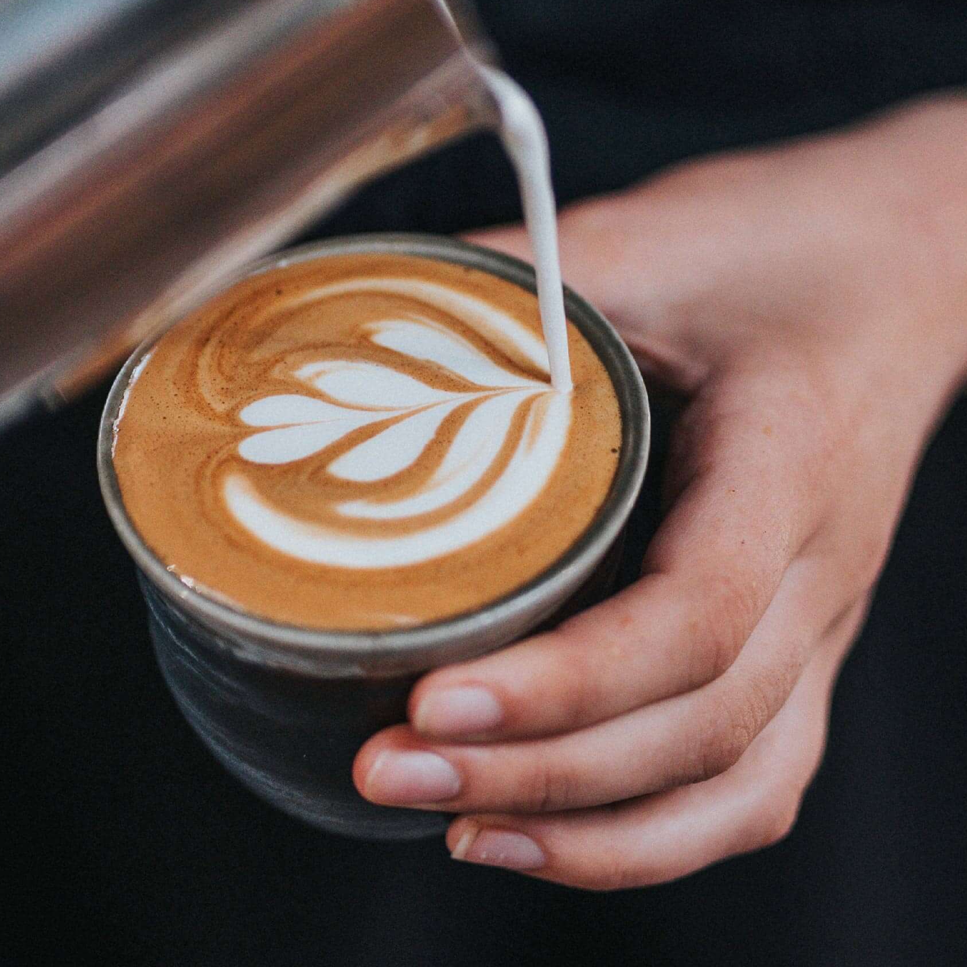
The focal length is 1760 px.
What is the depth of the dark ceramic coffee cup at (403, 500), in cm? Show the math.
Endpoints: (369, 237), (369, 838)
True span ≈ 27.5 cm
Apparent span = 838 - 237 = 601 px
Depth = focal length × true span / apparent span = 1760 × 27.5 / 601 = 80.5 cm
